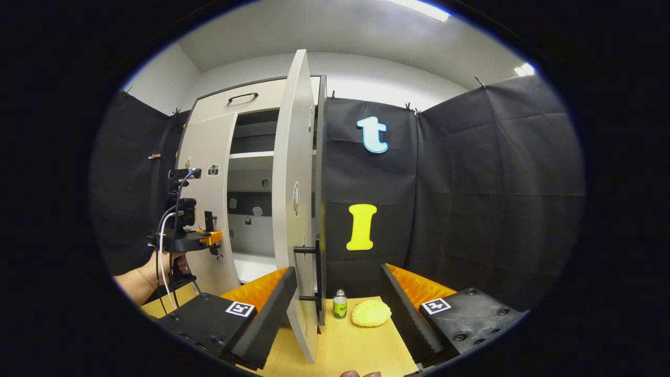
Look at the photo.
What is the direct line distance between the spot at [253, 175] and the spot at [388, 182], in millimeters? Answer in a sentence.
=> The direct distance between the spot at [253, 175] and the spot at [388, 182] works out to 601 mm.
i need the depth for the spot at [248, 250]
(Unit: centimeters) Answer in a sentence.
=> Relative to the camera, the spot at [248, 250] sits at a depth of 57.5 cm.
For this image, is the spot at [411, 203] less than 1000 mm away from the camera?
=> Yes.
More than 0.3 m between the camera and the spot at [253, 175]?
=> Yes.
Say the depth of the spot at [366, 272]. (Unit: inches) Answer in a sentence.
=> Along the camera's viewing axis, the spot at [366, 272] is 30.4 in out.
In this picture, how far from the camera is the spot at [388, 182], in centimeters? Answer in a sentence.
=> The spot at [388, 182] has a depth from the camera of 73.1 cm.
